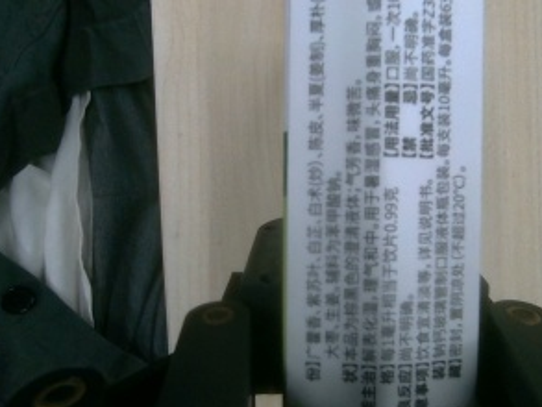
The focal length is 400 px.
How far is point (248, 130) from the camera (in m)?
0.146
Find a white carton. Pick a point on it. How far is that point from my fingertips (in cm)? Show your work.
Where the fingertips would meet: at (339, 252), depth: about 11.2 cm
White carton: at (380, 167), depth: about 6.4 cm
Forward = object depth - fingertip depth = 6.4 - 11.2 = -4.8 cm
Right of the fingertips: about 0.3 cm
Down from the fingertips: about -1.7 cm
Total distance = sqrt(forward^2 + right^2 + down^2) = sqrt((-4.8)^2 + 0.3^2 + (-1.7)^2) = 5.1 cm
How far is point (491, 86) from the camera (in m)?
0.150
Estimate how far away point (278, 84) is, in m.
0.147
